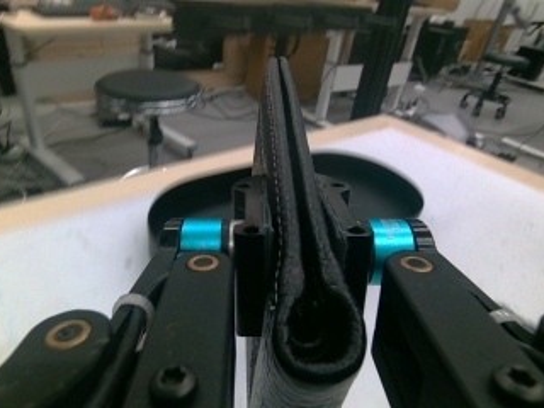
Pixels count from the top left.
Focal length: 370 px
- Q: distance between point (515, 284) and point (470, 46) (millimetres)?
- The distance is about 4331 mm.
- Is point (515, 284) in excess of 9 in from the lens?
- yep
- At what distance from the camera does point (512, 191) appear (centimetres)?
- 50.9 cm.
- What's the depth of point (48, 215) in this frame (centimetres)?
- About 34.0 cm from the camera.
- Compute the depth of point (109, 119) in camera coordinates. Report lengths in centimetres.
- That's 204.5 cm.
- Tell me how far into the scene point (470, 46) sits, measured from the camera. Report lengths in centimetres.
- 388.7 cm, roughly.
